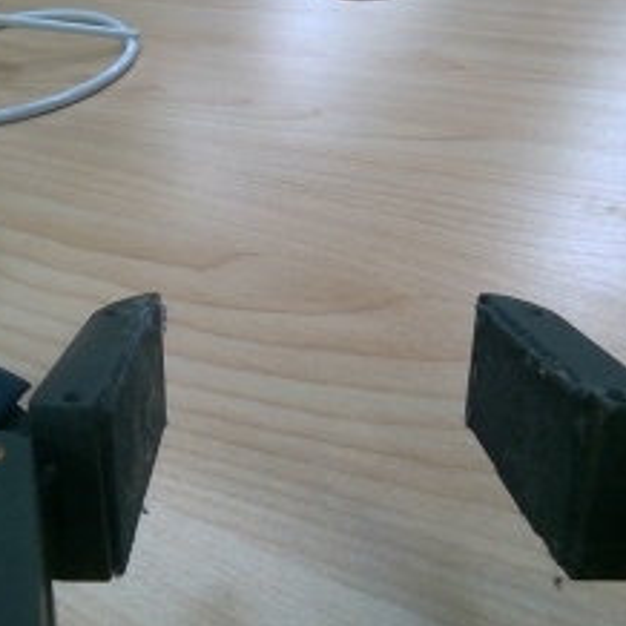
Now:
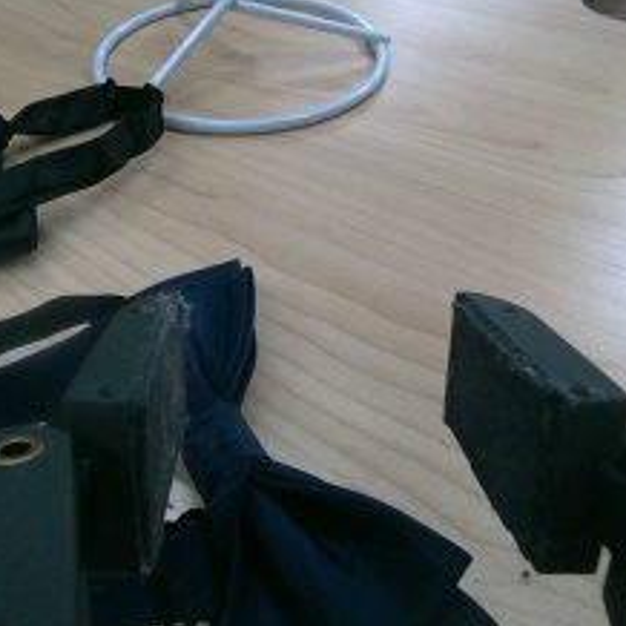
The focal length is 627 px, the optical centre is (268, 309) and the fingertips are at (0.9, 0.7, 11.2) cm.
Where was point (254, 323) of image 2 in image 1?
out of view
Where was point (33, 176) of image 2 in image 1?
out of view
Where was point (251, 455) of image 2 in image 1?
out of view
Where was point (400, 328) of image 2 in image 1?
[76, 250]
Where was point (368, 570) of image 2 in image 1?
out of view
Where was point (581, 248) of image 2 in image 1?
[261, 173]
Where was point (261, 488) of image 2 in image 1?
out of view
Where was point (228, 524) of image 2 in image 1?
out of view
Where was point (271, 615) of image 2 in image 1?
out of view
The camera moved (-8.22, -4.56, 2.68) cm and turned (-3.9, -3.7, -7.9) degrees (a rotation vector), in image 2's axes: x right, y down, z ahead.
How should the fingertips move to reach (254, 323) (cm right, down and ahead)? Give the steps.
In image 1: out of view, so can't triangulate
Depth ≈ 17.4 cm
Right of the camera = (x − centre x) × depth ÷ focal length = (254 − 268) × 17.4 ÷ 627 = -0.4 cm
Down from the camera = (y − centre y) × depth ÷ focal length = (323 − 309) × 17.4 ÷ 627 = 0.4 cm
Offset = (right, down, depth) − fingertips = (-0.4, 0.4, 17.4) − (0.9, 0.7, 11.2) = (-1.3, -0.3, 6.2) cm
Between the fingers? no
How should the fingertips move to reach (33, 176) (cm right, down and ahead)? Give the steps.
In image 1: out of view, so can't triangulate
Depth ≈ 20.0 cm
Right of the camera = (x − centre x) × depth ÷ focal length = (33 − 268) × 20.0 ÷ 627 = -7.5 cm
Down from the camera = (y − centre y) × depth ÷ focal length = (176 − 309) × 20.0 ÷ 627 = -4.2 cm
Offset = (right, down, depth) − fingertips = (-7.5, -4.2, 20.0) − (0.9, 0.7, 11.2) = (-8.4, -4.9, 8.8) cm
Between the fingers? no
